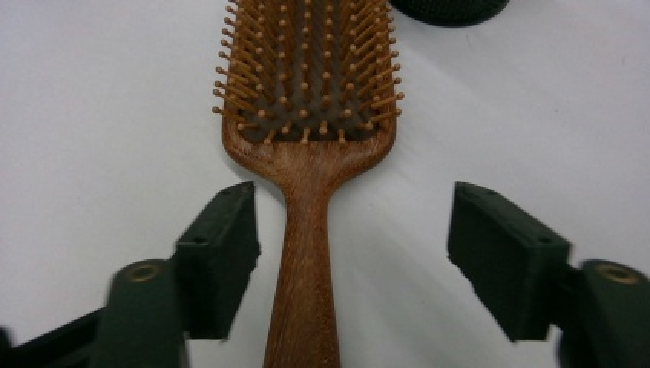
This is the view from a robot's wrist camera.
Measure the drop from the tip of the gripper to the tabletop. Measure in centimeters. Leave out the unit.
4.4
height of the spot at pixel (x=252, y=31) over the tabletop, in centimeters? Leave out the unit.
2.6
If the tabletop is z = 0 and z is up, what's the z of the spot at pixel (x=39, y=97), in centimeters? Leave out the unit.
0.0
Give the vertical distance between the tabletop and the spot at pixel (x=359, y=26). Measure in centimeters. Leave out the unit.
2.8
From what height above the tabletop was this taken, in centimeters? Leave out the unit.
15.1
